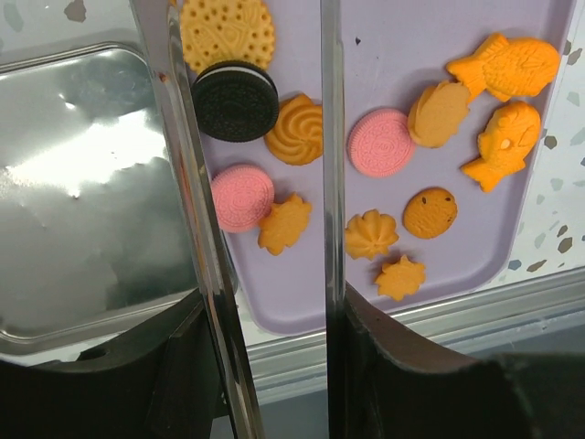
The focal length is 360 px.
In terms of width, is the round chip cookie at (430, 215) larger than 2 centimeters? (yes/no)
yes
To get the lilac tray at (398, 43) to the round chip cookie at (430, 215), which way does it have to go in the frame: down or up?
down
The spot occupied by the pink round at (380, 145) is where the lilac tray at (398, 43) needs to end up; what move in the camera's left/right, up/down and forward/back directions gets it there? (Unit: cm)
left: 0.5 centimeters, down: 5.2 centimeters and forward: 2.5 centimeters
